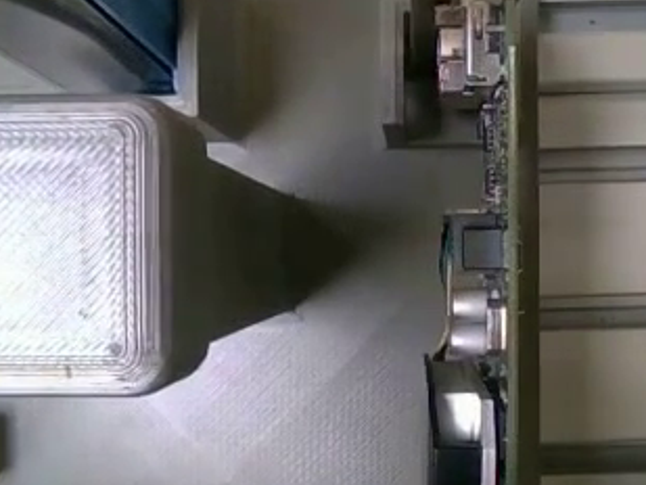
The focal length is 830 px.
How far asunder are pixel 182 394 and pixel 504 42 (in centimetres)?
12.6

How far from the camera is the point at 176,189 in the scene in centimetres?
8.2

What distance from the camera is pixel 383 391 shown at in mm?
214

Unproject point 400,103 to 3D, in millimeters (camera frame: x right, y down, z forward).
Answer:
(19, -34, 202)

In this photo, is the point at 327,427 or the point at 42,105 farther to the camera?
the point at 327,427

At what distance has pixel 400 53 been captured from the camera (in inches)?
7.76

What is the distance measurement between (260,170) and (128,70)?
0.05 m

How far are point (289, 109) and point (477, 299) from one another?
9.2 centimetres

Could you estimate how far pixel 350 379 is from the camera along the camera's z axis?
215mm

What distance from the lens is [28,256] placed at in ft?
0.26

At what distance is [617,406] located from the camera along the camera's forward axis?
0.698 feet

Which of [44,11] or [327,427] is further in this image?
[327,427]

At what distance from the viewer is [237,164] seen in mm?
219

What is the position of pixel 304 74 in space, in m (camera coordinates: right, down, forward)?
(-0.004, -0.043, 0.217)

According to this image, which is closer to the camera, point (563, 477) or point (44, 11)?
point (44, 11)

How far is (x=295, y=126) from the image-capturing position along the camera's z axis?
0.713 feet

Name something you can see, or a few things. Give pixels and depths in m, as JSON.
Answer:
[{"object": "gpu", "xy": [496, 182], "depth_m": 0.152}]

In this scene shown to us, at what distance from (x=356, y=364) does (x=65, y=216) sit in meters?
0.14
